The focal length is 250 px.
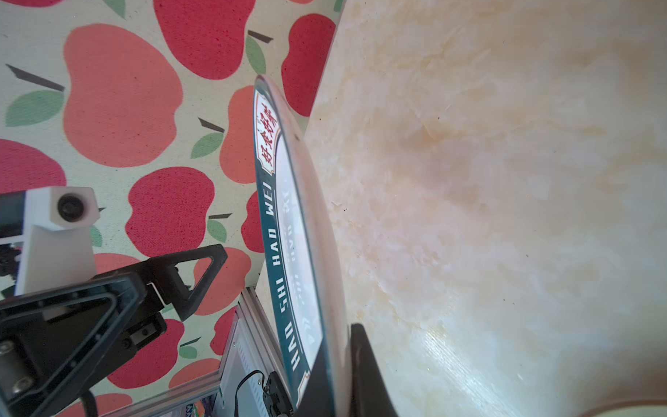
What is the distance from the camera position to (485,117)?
0.239 m

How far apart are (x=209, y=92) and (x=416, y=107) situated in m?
0.352

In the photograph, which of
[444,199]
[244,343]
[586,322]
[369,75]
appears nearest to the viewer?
[586,322]

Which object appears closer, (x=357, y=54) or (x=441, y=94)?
(x=441, y=94)

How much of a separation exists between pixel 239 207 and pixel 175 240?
0.133 m

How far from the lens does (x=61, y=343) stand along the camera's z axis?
15.0 centimetres

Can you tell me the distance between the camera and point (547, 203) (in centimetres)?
20.0

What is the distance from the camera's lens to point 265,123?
0.484 ft

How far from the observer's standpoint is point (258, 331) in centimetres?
58.2

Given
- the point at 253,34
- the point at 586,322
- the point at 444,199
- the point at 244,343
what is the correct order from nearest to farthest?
the point at 586,322
the point at 444,199
the point at 253,34
the point at 244,343

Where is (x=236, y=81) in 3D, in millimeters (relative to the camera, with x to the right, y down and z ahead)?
(-176, -218, 444)

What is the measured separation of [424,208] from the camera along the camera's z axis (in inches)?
11.19

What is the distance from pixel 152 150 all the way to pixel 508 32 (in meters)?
0.516

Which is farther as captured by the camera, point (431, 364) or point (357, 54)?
point (357, 54)

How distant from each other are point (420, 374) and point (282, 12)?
571 mm

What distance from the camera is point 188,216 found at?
49.8 cm

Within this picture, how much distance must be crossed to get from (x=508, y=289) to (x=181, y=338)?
2.309 feet

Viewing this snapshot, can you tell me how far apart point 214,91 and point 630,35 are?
50.9cm

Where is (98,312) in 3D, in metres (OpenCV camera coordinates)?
(-0.146, 0.060, 0.160)

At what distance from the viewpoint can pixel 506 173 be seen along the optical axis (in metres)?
0.224

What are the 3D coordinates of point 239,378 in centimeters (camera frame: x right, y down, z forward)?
(-23.4, 39.6, 63.5)

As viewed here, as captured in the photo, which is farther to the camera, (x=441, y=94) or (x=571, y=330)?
(x=441, y=94)

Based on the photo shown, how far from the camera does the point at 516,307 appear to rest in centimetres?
21.4
